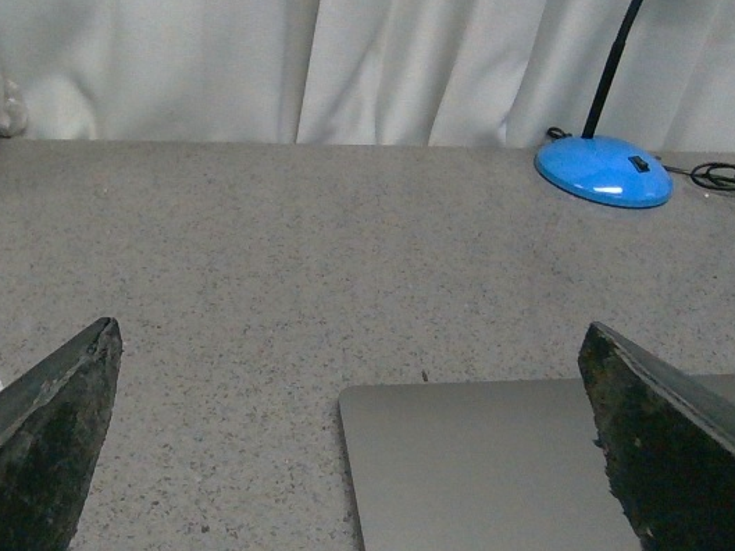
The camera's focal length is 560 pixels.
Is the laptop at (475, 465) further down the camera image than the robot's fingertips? Yes.
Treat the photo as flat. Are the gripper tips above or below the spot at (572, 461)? Above.
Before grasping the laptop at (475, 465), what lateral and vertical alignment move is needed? 9.0 cm right, 19.5 cm down.
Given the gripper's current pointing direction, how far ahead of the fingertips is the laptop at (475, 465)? 12.1 cm.
